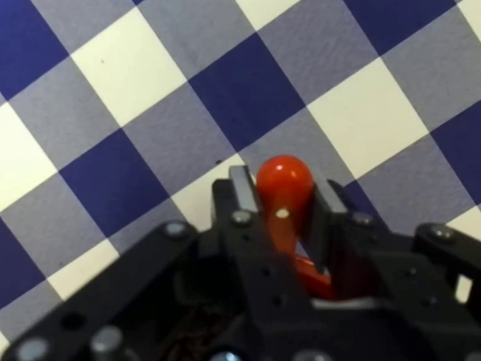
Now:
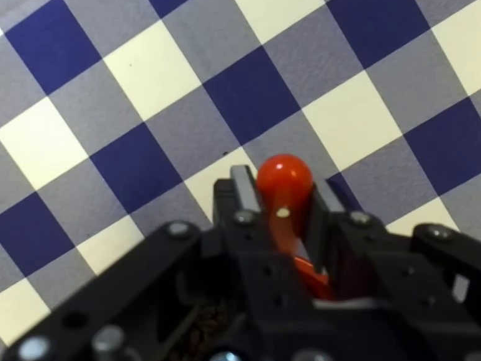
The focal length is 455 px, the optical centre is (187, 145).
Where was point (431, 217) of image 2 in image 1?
[466, 229]
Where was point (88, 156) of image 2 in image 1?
[57, 170]
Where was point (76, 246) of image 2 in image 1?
[46, 278]
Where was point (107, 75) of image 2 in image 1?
[75, 74]
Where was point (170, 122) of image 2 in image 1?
[152, 127]
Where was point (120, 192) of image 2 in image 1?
[96, 213]
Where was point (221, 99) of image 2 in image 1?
[211, 98]
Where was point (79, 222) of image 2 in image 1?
[49, 250]
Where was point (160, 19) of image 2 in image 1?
[135, 6]
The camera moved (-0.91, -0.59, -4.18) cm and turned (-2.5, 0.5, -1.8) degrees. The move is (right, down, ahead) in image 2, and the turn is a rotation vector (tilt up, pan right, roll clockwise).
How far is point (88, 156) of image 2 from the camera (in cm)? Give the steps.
In image 1: (57, 170)
Lens distortion: small
With the camera's turn undone = (57, 170) rotated by (2.5, -0.5, 1.8) degrees = (52, 146)
Parallax in x = 52 - 88 = -36 px
Pixels from centre = 52 - 187 = -135 px
Depth = (focal length × move right - pixels from centre × move ahead) / parallax = (455 × (-0.91) - (-135) × (-4.18)) / (-36) = (-414.05 - 564.3) / (-36) = -978.35 / (-36) = 27.2 cm
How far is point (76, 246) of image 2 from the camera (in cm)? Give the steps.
In image 1: (46, 278)
Lens distortion: small
With the camera's turn undone = (46, 278) rotated by (2.5, -0.5, 1.8) degrees = (40, 253)
Parallax in x = 40 - 76 = -36 px
Pixels from centre = 40 - 187 = -147 px
Depth = (focal length × move right - pixels from centre × move ahead) / parallax = (455 × (-0.91) - (-147) × (-4.18)) / (-36) = (-414.05 - 614.46) / (-36) = -1028.51 / (-36) = 28.6 cm
